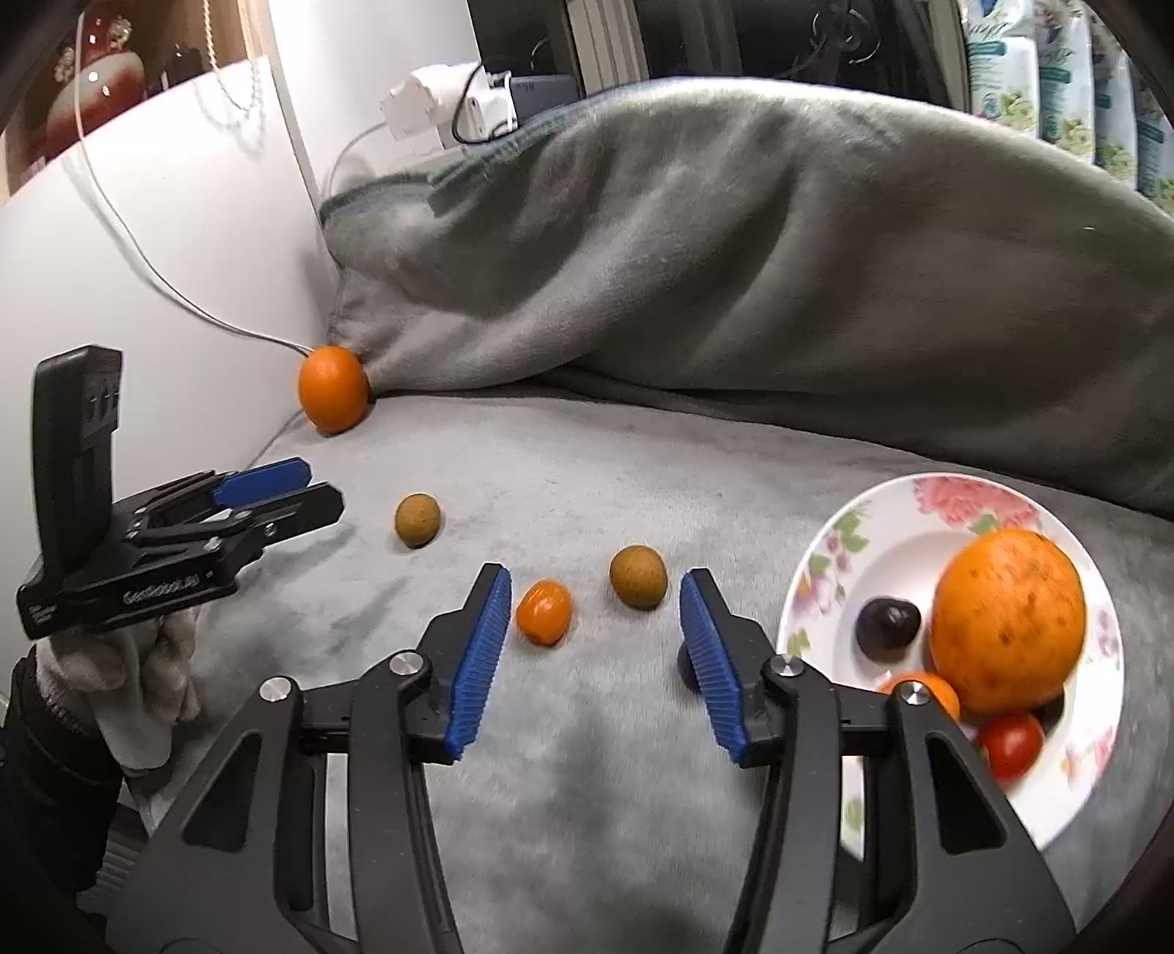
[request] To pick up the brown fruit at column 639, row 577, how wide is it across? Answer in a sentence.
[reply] For the brown fruit at column 639, row 577, the width is 1.0 inches.
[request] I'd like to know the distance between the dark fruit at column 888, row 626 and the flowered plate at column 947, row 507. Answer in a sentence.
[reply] The distance of the dark fruit at column 888, row 626 from the flowered plate at column 947, row 507 is about 2.9 inches.
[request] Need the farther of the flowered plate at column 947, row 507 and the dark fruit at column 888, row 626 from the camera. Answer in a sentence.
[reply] In terms of distance to the camera, between the flowered plate at column 947, row 507 and the dark fruit at column 888, row 626 the larger belongs to the flowered plate.
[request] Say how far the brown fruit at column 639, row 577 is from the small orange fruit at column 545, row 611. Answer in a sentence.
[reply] The direct distance between the brown fruit at column 639, row 577 and the small orange fruit at column 545, row 611 works out to 1.6 inches.
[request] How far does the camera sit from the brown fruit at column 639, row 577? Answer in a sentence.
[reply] The distance from the camera to the brown fruit at column 639, row 577 comes out to 7.2 inches.
